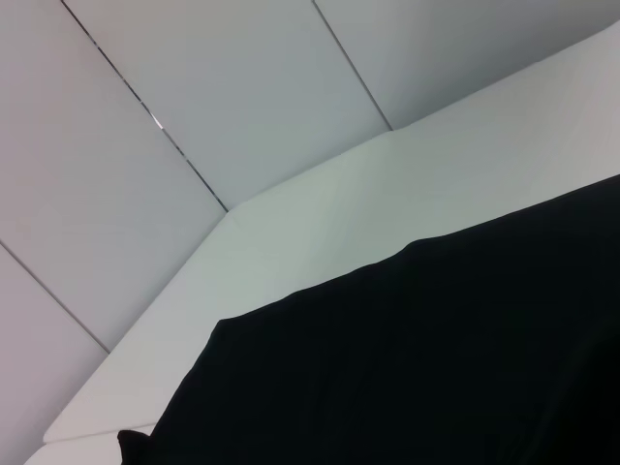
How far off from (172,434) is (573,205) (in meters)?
0.42

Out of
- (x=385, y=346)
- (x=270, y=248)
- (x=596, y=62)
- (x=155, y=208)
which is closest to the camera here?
(x=385, y=346)

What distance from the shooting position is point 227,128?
3.524 ft

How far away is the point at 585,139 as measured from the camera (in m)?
0.57

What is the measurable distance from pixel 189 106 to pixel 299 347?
25.43 inches

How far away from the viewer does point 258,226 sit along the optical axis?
0.99 meters

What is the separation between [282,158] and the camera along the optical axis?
108.2 cm

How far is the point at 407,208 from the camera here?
684 millimetres

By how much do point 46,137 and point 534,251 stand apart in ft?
2.54

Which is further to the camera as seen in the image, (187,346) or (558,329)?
(187,346)

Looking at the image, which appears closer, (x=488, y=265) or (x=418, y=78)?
(x=488, y=265)

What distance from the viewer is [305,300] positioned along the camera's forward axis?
0.64m

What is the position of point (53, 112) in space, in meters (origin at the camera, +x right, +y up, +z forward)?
(-0.420, 0.196, 0.950)

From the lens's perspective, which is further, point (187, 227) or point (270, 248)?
point (187, 227)

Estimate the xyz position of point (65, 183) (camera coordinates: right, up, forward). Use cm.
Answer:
(-39.7, 8.1, 93.8)

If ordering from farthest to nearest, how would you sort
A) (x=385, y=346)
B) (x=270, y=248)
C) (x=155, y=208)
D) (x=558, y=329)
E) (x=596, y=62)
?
(x=155, y=208) → (x=270, y=248) → (x=596, y=62) → (x=385, y=346) → (x=558, y=329)

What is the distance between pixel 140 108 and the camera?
1083 millimetres

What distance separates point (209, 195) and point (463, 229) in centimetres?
69.6

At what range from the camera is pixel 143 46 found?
40.29 inches

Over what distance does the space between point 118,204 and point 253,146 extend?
260 millimetres

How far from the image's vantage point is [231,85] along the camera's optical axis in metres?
1.02

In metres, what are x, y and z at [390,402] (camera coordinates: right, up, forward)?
(0.054, -0.120, 0.422)

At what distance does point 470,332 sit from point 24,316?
26.56 inches
